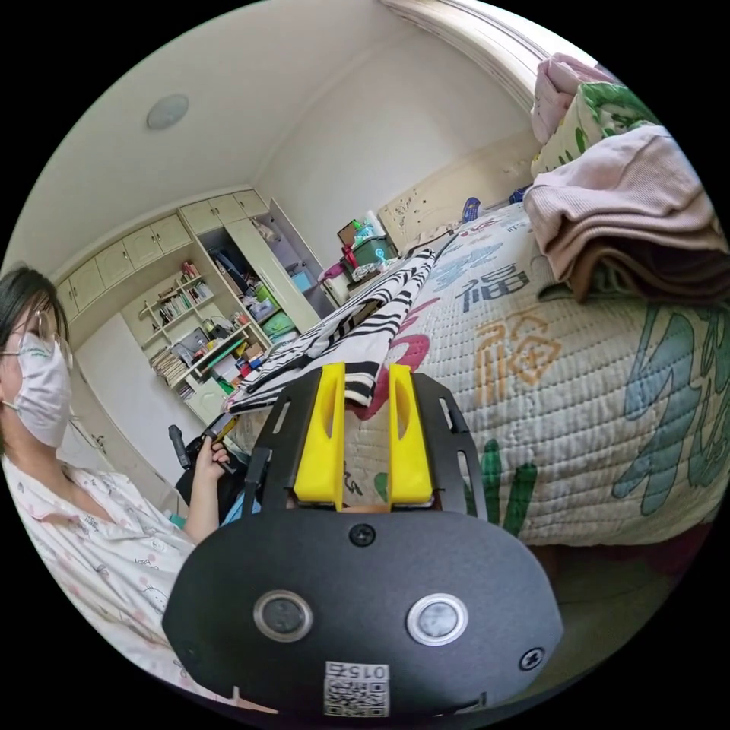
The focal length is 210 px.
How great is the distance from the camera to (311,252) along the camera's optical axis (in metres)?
4.857

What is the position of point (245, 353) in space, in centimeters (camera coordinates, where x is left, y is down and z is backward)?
(242.1, -40.0, -415.9)

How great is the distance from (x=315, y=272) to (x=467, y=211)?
3812 millimetres

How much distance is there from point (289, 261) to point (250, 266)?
3.415 feet

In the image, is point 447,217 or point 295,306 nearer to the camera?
point 447,217

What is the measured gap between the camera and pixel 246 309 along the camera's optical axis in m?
4.243

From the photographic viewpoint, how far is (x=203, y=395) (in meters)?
3.242

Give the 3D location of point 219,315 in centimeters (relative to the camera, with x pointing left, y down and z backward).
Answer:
(331.9, -134.8, -433.7)

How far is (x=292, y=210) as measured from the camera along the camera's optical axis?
170.58 inches

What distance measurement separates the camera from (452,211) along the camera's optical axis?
9.967ft

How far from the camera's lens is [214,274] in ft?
12.387

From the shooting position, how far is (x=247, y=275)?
14.353 feet

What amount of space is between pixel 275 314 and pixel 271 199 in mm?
3261

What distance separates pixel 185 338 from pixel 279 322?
215.8 centimetres

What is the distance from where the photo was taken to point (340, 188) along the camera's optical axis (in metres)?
3.664

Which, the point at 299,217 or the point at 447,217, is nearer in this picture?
the point at 447,217

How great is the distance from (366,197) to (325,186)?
1.055m

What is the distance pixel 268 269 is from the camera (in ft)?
14.644

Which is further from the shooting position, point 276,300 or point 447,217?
point 276,300

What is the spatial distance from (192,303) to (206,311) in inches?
16.28

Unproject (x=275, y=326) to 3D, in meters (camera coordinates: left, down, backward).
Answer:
(1.880, -1.023, -4.540)
